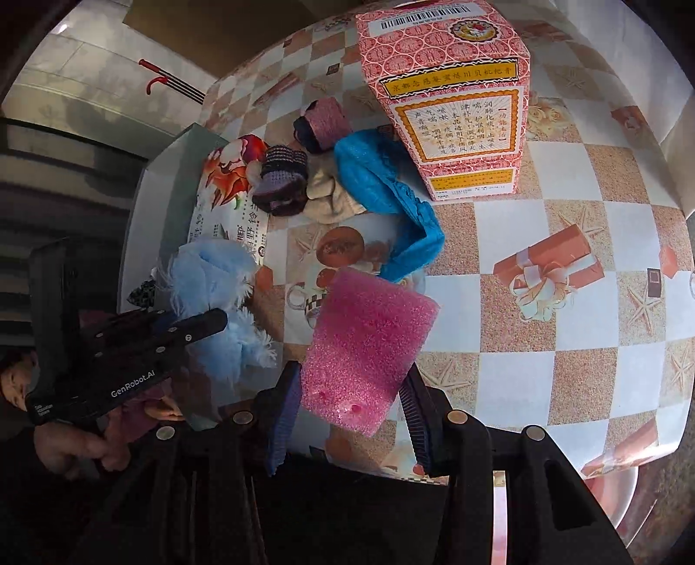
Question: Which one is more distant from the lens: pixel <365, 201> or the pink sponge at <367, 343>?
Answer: Pixel <365, 201>

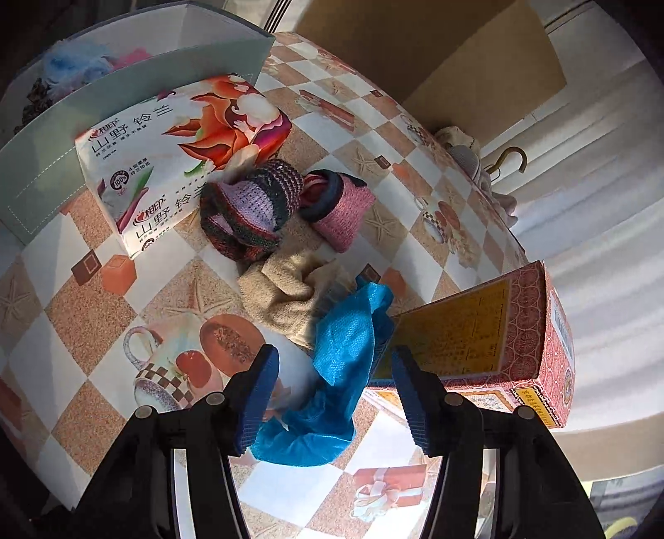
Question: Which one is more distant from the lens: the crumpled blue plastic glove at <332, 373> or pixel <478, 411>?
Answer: The crumpled blue plastic glove at <332, 373>

